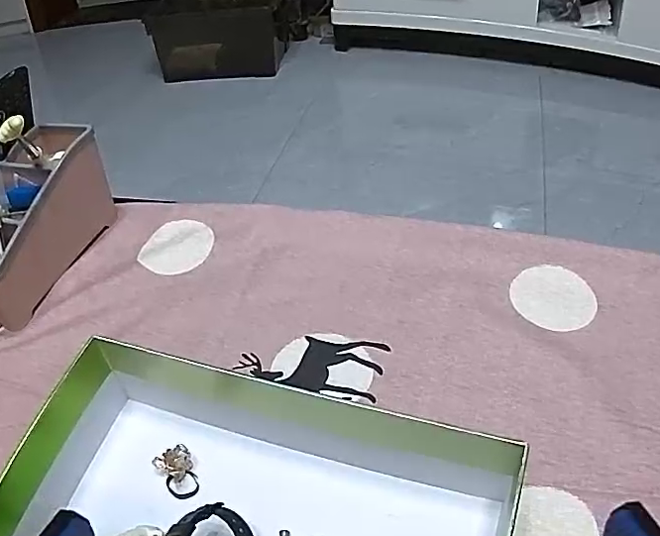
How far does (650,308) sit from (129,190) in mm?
1193

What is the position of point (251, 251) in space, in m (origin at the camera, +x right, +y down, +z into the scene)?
(-0.067, -0.015, 0.521)

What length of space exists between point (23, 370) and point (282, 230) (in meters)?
0.252

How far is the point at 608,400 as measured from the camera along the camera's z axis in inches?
15.35

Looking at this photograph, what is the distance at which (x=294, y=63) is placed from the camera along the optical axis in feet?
5.831

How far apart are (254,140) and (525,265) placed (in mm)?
1093

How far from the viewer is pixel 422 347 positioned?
0.438m

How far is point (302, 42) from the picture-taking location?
74.69 inches

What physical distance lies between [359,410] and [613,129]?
55.93 inches

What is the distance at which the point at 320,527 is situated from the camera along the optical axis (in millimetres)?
340

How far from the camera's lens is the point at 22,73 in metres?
0.489

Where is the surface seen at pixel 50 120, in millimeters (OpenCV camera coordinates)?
(-849, -467, 1689)

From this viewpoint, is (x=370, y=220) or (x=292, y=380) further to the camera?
(x=370, y=220)

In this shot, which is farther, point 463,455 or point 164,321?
point 164,321

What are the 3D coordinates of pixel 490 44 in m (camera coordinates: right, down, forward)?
(0.466, -0.677, 1.694)

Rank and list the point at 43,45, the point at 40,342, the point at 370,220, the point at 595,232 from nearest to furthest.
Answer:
1. the point at 40,342
2. the point at 370,220
3. the point at 595,232
4. the point at 43,45

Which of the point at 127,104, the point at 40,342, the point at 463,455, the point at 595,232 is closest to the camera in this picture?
the point at 463,455

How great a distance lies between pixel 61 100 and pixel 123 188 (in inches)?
25.93

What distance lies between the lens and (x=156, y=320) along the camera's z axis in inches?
18.69

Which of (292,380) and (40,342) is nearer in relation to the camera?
(292,380)

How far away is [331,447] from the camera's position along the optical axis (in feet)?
1.176

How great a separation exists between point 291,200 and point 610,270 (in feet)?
2.893

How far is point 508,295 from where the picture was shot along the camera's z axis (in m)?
0.468
